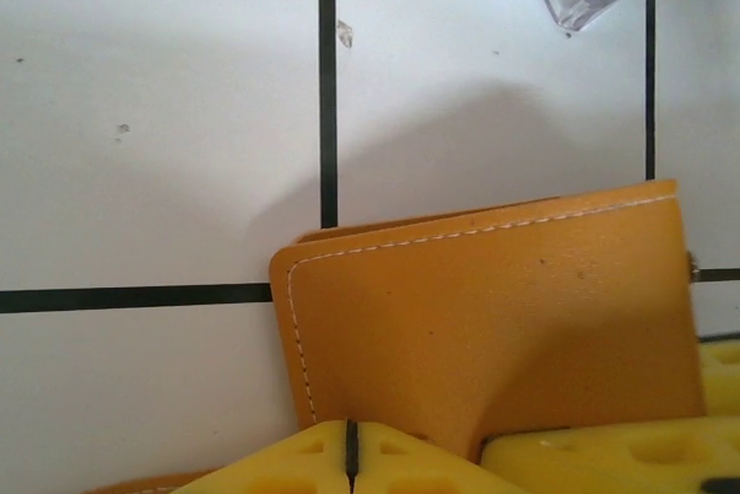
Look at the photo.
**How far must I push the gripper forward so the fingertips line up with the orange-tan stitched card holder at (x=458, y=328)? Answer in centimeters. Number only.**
0.7

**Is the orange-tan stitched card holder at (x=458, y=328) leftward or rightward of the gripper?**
right

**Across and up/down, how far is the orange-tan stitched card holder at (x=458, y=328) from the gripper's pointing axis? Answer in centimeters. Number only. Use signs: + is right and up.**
[1.9, 2.3]

